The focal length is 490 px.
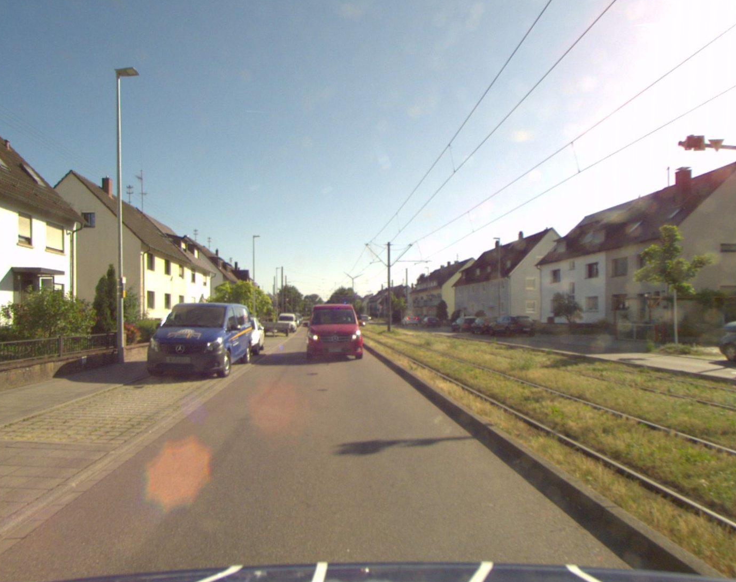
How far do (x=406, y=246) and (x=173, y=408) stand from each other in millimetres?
31955

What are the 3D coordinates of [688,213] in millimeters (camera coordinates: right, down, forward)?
(20784, -4964, 34689)

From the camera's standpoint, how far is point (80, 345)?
13.0m

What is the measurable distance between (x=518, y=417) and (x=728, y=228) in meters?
34.1

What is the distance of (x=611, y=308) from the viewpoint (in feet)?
132

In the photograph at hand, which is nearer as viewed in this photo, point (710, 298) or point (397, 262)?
point (710, 298)

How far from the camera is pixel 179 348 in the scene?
10.8 meters

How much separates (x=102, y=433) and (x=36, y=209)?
57.4ft

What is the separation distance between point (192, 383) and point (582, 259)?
133ft

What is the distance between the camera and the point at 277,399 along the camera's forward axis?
9.28m

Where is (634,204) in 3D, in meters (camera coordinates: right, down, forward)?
(21.30, -6.86, 42.55)

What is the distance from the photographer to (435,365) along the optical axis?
1527 centimetres

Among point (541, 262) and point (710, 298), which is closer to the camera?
point (710, 298)

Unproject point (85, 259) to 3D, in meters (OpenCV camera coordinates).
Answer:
(-19.03, -2.05, 30.98)

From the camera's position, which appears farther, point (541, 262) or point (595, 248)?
point (541, 262)

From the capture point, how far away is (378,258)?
128 feet

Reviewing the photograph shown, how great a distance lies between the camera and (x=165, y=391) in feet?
32.8

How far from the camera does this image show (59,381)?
1055cm

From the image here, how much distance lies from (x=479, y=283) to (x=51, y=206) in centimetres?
5850

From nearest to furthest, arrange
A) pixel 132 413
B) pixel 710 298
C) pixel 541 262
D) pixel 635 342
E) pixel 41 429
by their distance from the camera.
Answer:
pixel 41 429
pixel 132 413
pixel 635 342
pixel 710 298
pixel 541 262

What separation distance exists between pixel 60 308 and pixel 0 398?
3994mm

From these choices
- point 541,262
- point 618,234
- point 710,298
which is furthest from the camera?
point 541,262

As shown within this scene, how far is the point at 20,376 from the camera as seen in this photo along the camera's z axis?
911 centimetres
